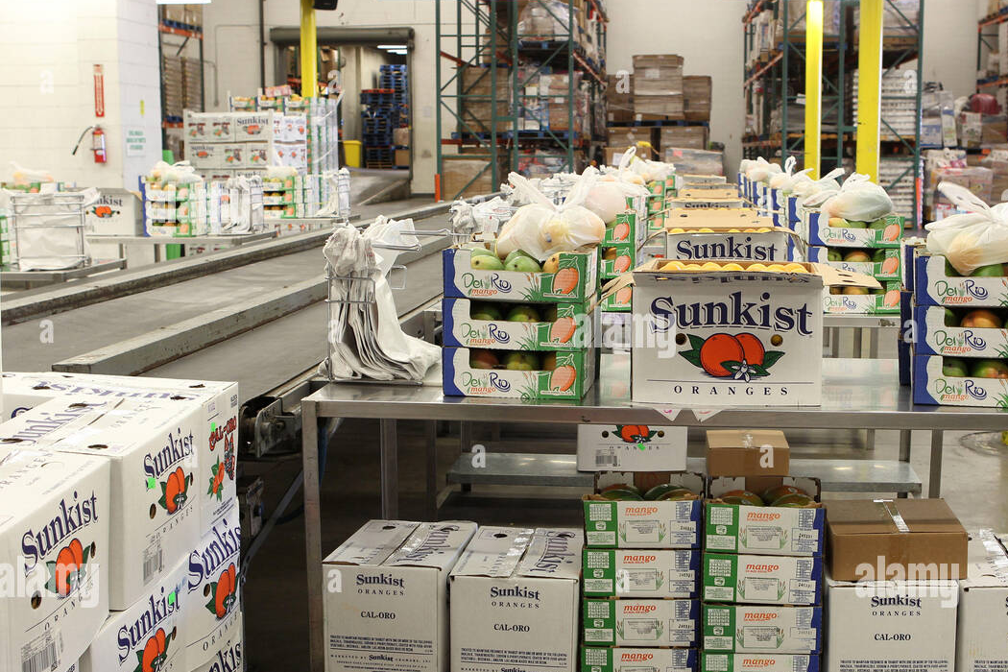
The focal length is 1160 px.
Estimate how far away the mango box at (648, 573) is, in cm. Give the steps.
Edges: (582, 572), (699, 574)
True size: about 28.2 cm
Size in pixels = sqrt((699 - 582)^2 + (574 - 572)^2) = 117 px
Distance from the camera = focal length * true size / size in pixels = 1160 * 28.2 / 117 = 279.6 cm
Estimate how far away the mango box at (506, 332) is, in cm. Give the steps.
Edges: (443, 322), (593, 329)
True size: about 35.1 cm
Size in pixels = sqrt((593 - 443)^2 + (329 - 322)^2) = 150 px
Distance from the camera = focal length * true size / size in pixels = 1160 * 35.1 / 150 = 271.4 cm
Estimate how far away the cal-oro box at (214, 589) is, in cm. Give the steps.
Edges: (236, 505), (187, 671)
True size: about 34.2 cm
Size in pixels = sqrt((236 - 187)^2 + (671 - 505)^2) = 173 px
Distance from the camera = focal length * true size / size in pixels = 1160 * 34.2 / 173 = 229.3 cm
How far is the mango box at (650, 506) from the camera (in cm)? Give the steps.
Edges: (583, 509), (702, 511)
True size: about 28.5 cm
Size in pixels = sqrt((702 - 583)^2 + (511 - 509)^2) = 119 px
Distance from the camera = focal length * true size / size in pixels = 1160 * 28.5 / 119 = 277.8 cm
